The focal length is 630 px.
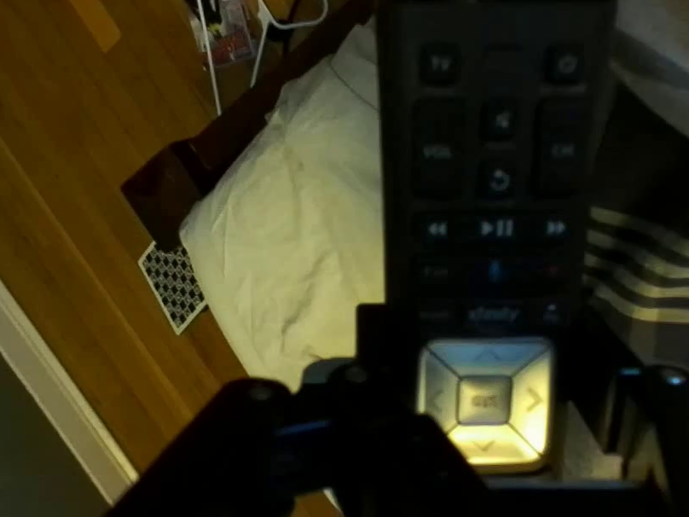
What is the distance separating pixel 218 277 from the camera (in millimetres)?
524

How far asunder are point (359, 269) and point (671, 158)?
24.8 cm

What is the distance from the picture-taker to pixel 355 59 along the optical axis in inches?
16.85

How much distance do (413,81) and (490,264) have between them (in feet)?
0.144

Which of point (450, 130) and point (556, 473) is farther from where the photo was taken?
point (556, 473)

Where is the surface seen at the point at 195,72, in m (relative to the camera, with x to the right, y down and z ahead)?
(-0.280, -0.350, 1.200)

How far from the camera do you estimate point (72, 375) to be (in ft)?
5.403

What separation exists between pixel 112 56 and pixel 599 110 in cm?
130.2

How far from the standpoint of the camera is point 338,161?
437 millimetres

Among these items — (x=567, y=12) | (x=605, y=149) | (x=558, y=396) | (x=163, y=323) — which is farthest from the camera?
(x=163, y=323)

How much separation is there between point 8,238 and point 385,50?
1.670 metres

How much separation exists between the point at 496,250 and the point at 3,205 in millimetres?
1647

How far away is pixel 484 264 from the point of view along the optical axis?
0.463ft

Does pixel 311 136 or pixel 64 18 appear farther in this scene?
pixel 64 18

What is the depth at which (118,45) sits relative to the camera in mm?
1253

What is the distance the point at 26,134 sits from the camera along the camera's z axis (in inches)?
56.38

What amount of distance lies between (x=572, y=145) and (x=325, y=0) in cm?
100.5

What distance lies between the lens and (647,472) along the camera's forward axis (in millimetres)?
100

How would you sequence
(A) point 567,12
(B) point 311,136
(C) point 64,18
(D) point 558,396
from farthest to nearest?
1. (C) point 64,18
2. (B) point 311,136
3. (D) point 558,396
4. (A) point 567,12

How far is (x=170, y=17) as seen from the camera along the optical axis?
1184 mm

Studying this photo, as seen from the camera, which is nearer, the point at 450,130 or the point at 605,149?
the point at 450,130

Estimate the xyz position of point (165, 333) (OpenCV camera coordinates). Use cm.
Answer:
(-41.5, 17.4, 145.8)

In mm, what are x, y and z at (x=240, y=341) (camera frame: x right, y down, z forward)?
(-89, 71, 533)
